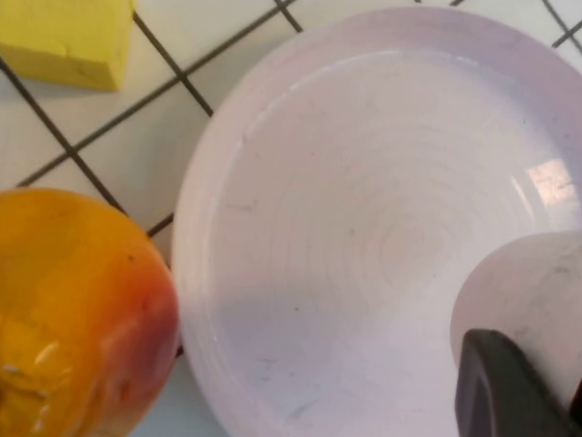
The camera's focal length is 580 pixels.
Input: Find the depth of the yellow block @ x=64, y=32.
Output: about 20.3 centimetres
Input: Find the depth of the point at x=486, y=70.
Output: about 25.7 centimetres
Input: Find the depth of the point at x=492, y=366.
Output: about 9.8 centimetres
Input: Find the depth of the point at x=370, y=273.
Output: about 23.8 centimetres
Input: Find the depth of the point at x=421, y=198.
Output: about 24.6 centimetres
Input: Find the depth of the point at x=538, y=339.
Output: about 10.9 centimetres
